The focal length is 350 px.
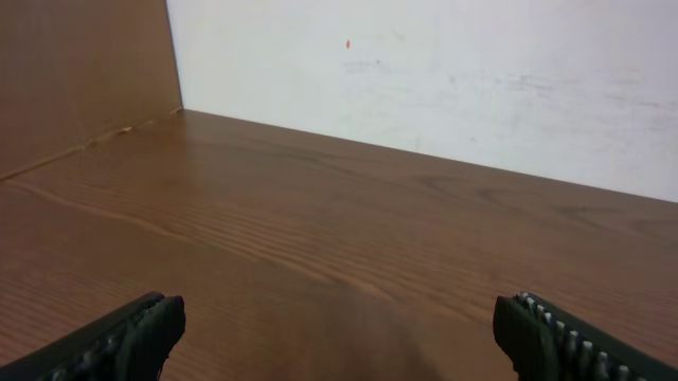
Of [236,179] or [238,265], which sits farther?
[236,179]

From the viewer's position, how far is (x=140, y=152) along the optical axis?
1.809 feet

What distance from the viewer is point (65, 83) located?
0.508 metres

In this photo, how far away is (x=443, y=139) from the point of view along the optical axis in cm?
60.4

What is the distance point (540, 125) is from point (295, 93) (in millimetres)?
425

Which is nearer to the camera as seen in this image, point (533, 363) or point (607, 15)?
point (533, 363)

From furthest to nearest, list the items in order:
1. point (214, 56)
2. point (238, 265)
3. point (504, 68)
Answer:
point (214, 56), point (504, 68), point (238, 265)

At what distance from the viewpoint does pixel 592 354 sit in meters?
0.066

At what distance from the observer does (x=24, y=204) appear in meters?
0.412

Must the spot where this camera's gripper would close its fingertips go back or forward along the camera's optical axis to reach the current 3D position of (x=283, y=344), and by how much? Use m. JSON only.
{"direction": "forward", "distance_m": 0.183}

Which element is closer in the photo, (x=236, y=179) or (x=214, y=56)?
(x=236, y=179)

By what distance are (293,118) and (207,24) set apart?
0.233 metres

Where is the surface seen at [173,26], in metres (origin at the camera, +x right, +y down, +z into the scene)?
(-0.325, -0.317, 0.658)

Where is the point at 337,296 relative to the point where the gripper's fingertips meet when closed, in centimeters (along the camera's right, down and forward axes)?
(-0.3, 6.6, 22.9)

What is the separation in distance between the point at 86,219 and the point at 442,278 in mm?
407

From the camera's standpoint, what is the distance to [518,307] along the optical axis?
0.292ft

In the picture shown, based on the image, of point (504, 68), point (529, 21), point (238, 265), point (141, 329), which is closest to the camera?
point (141, 329)

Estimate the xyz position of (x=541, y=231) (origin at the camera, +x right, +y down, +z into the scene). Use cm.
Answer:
(25.8, 5.2, 44.0)

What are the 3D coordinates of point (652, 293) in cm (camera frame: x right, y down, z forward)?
(32.4, 10.7, 35.5)

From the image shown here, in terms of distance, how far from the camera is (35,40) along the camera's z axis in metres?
0.462

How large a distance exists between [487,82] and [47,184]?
25.61 inches

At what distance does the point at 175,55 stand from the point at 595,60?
72.9cm

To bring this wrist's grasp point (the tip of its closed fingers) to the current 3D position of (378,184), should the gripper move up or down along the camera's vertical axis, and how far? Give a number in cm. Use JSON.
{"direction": "up", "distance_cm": 4.3}

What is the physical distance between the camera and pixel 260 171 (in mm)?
523

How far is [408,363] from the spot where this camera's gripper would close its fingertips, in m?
0.210

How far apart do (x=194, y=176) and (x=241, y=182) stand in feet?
0.232

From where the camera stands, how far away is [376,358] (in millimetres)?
273
